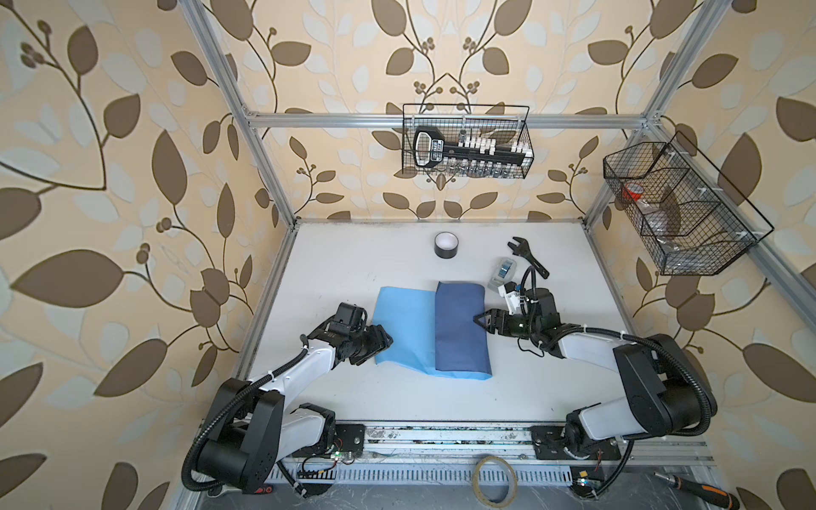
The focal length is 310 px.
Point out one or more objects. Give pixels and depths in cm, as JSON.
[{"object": "black tape roll", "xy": [446, 243], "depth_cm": 114.6}, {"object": "socket set holder", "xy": [467, 156], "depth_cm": 87.2}, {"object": "white tape dispenser", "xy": [505, 270], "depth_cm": 102.1}, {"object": "clear tape ring", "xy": [512, 476], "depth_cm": 67.9}, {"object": "red object in basket", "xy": [632, 192], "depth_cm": 81.4}, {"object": "aluminium base rail", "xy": [386, 444], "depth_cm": 76.4}]
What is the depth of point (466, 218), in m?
1.260
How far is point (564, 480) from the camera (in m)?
0.712
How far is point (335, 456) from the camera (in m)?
0.723
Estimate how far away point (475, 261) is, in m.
1.086
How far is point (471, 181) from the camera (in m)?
1.125
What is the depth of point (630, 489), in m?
0.696
